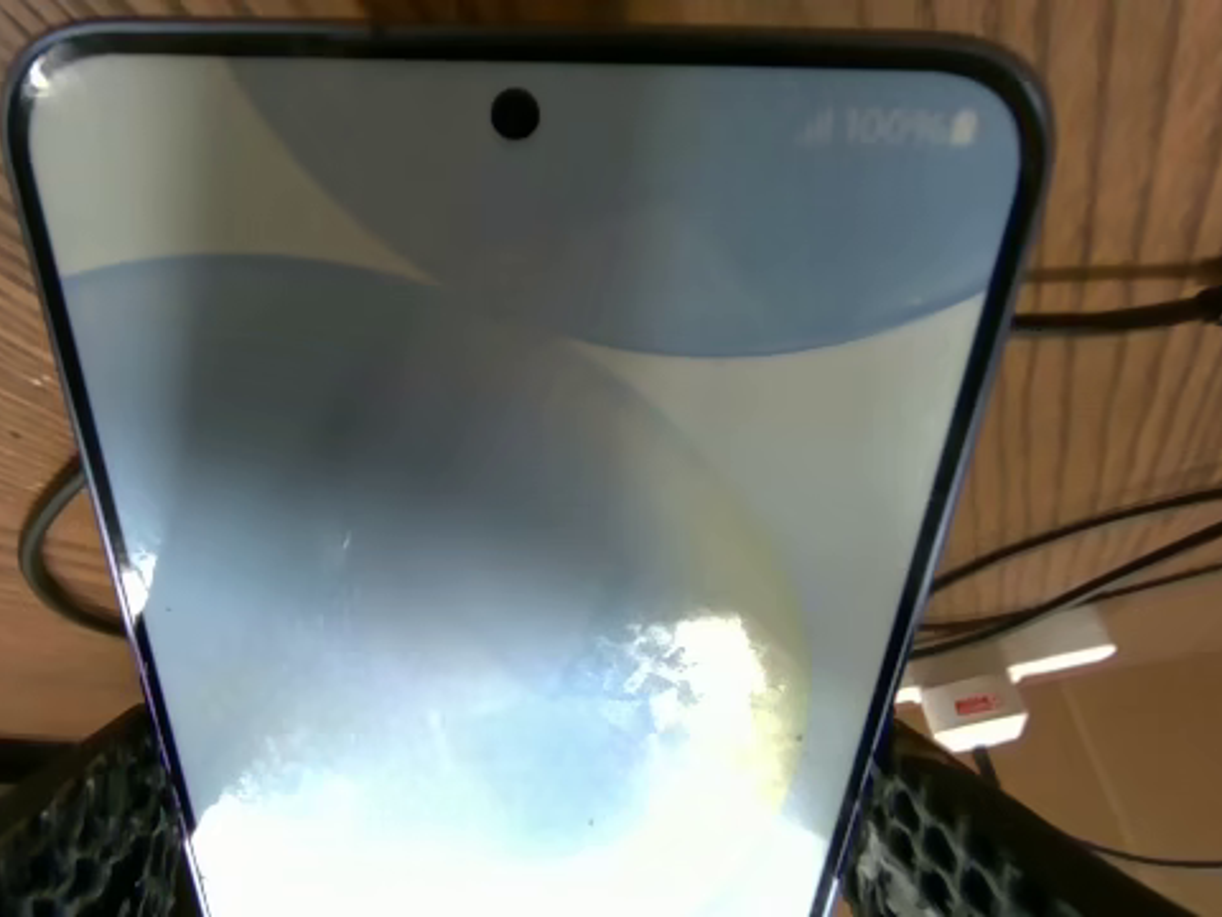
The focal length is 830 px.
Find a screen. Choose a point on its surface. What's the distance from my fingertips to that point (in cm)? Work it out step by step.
Where the fingertips would meet: pixel (520, 753), depth ~ 9.5 cm
Screen: pixel (528, 513), depth ~ 7.2 cm
Forward = object depth - fingertip depth = 7.2 - 9.5 = -2.3 cm
Right of the fingertips ~ 0.1 cm
Down from the fingertips ~ -2.9 cm
Total distance = sqrt(forward**2 + right**2 + down**2) = sqrt((-2.3)**2 + 0.1**2 + (-2.9)**2) = 3.7 cm
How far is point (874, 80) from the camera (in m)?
0.057
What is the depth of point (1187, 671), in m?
0.769
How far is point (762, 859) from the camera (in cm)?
9.0
